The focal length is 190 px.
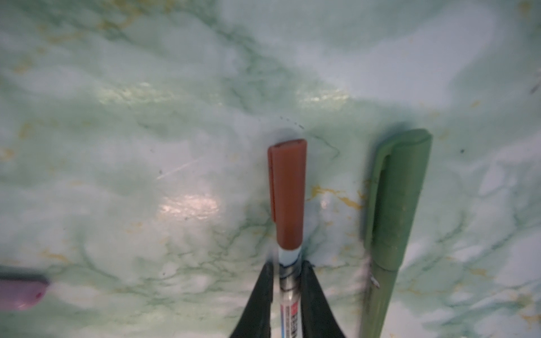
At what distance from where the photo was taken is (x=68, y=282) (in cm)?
8.9

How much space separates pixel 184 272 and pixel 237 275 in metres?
0.025

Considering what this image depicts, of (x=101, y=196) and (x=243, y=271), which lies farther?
(x=243, y=271)

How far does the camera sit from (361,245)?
0.093 m

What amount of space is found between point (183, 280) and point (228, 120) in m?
0.080

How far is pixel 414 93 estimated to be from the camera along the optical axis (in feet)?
0.222

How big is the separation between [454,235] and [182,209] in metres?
0.130

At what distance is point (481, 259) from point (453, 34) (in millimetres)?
112

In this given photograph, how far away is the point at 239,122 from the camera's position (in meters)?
0.067

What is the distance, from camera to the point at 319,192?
0.262 feet

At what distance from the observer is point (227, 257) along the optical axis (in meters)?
0.090

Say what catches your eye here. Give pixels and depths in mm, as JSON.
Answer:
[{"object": "brown cap", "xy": [288, 199], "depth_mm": 69}, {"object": "dark green pen", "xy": [392, 218], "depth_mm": 79}]

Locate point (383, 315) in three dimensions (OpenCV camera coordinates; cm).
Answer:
(5.5, 7.6, 10.2)

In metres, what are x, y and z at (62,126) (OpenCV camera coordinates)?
(-0.074, -0.012, 0.064)

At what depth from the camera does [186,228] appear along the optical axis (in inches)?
3.25

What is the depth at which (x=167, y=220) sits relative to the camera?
0.263ft

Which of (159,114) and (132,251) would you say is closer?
(159,114)
